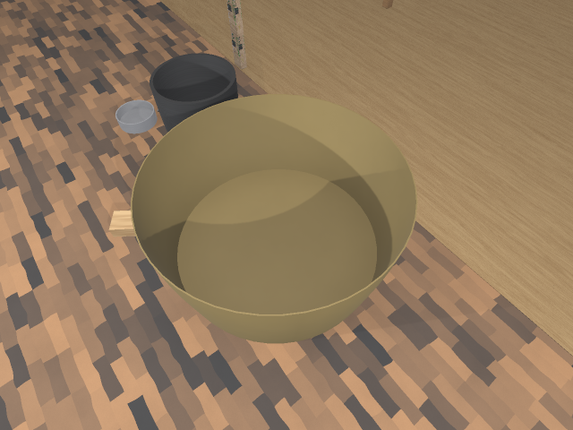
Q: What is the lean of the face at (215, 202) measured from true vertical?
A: 90 degrees.
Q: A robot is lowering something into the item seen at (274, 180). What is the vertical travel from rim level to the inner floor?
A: 0.096 m.
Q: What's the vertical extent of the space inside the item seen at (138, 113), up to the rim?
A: 0.012 m.
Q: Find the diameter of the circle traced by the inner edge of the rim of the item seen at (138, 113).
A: 0.047 m.
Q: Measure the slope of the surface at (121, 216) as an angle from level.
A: 0 degrees.
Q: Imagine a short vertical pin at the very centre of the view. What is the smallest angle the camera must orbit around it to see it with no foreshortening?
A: 54 degrees.
